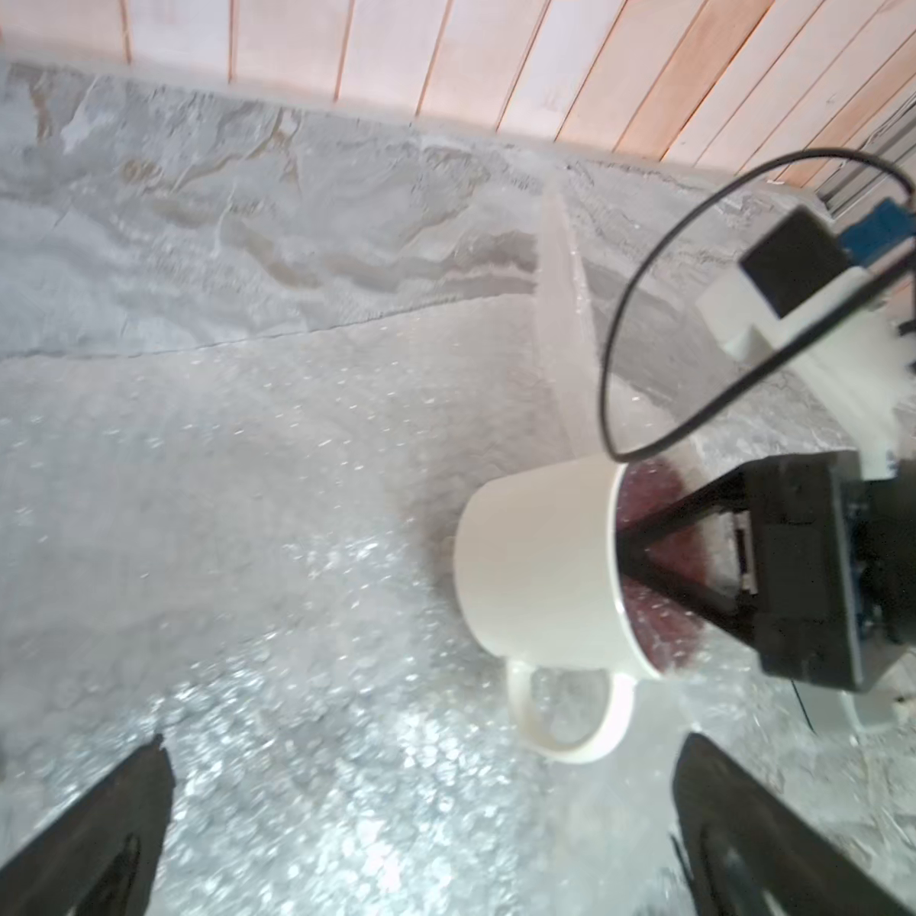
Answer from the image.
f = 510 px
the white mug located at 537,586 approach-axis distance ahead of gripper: 0.09 metres
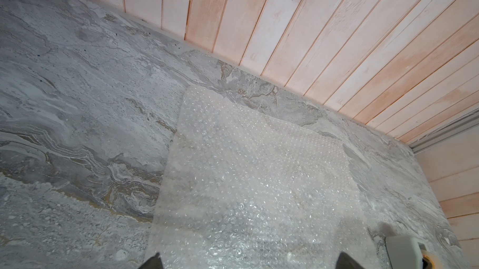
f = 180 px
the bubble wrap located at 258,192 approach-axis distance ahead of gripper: 0.17 metres
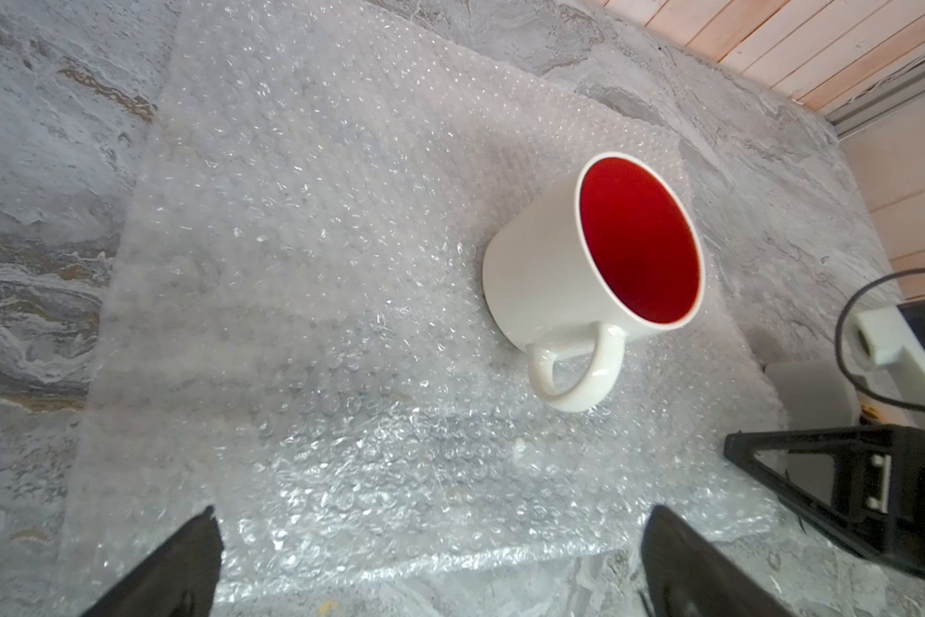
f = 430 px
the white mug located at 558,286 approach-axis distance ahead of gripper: 0.12 metres
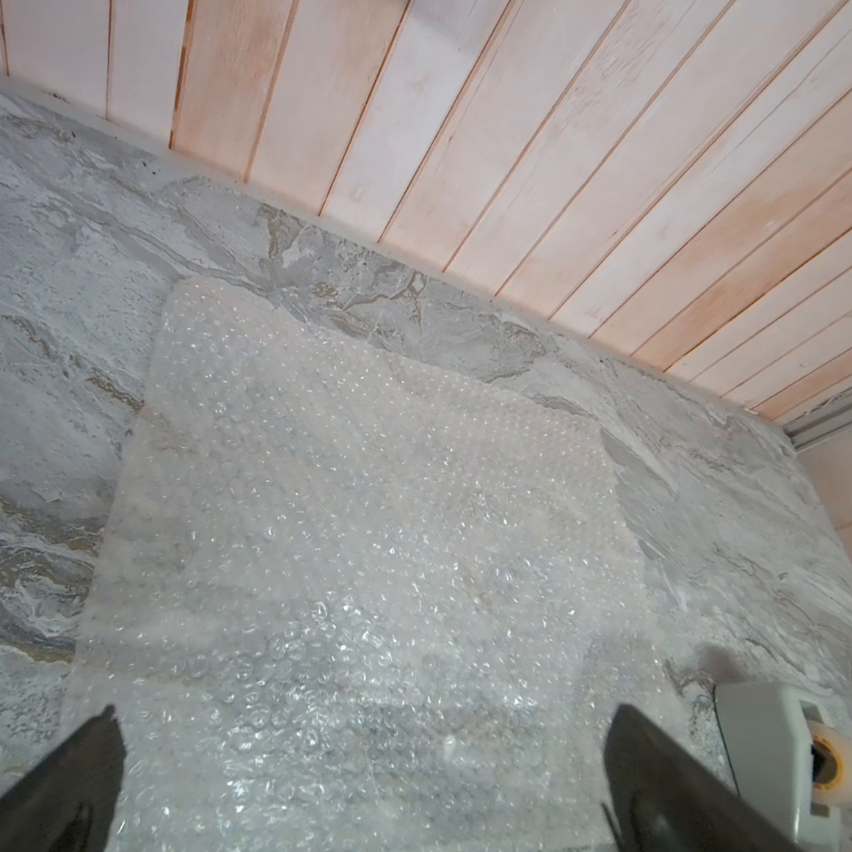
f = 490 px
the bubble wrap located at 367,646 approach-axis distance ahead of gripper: 0.13 metres
